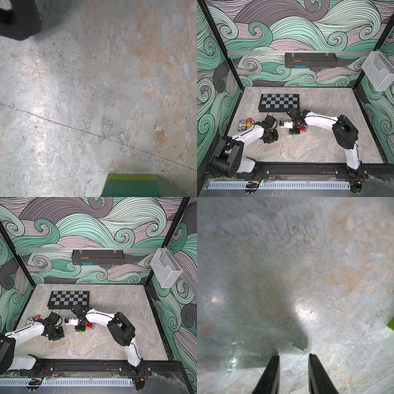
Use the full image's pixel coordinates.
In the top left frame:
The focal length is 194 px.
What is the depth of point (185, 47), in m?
0.11
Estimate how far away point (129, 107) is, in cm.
11.6
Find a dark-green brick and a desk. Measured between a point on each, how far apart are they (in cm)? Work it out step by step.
Dark-green brick: pixel (132, 187), depth ≈ 10.6 cm
Desk: pixel (55, 99), depth ≈ 11.7 cm
Difference across the image ≈ 6.6 cm
Depth difference = 11.7 - 10.6 = 1.1 cm
Distance = sqrt(difference across the image^2 + depth difference^2) = sqrt(6.6^2 + 1.1^2) = 6.7 cm
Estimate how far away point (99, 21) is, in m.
0.11
